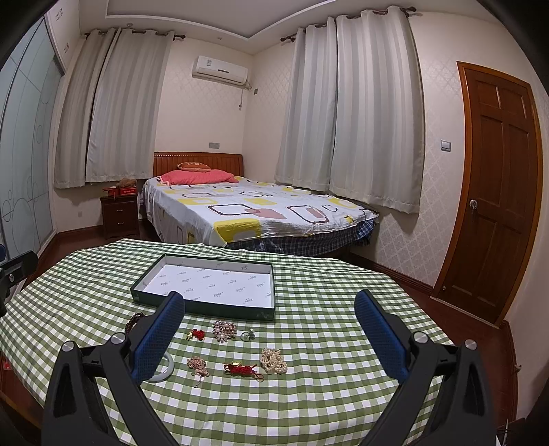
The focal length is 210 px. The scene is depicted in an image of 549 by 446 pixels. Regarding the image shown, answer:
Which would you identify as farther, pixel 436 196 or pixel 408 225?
pixel 408 225

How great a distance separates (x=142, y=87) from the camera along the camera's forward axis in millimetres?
1788

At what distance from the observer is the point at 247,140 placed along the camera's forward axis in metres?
3.039

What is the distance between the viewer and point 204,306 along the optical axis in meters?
0.402

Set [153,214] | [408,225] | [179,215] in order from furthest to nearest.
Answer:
[153,214]
[408,225]
[179,215]

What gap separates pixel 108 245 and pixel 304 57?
272.4cm

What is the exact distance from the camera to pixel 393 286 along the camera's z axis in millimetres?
572

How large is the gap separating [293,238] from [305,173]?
128.9cm

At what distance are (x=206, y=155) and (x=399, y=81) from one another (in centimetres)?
256.6

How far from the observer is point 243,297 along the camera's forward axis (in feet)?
1.595

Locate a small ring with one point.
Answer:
(246, 334)

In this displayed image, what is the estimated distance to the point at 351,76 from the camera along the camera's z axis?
1485 millimetres

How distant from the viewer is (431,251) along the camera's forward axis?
51.99 inches

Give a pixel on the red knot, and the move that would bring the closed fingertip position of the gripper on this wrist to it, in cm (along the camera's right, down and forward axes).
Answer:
(243, 369), offset (-4.0, 17.9, 15.9)

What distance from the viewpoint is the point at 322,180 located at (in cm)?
201.6

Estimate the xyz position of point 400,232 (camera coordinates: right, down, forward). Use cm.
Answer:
(112.6, -2.5, 152.8)

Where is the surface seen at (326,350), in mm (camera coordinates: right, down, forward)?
(111, 215, 341)

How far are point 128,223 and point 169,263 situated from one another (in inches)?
76.91

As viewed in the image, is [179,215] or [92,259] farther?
[179,215]
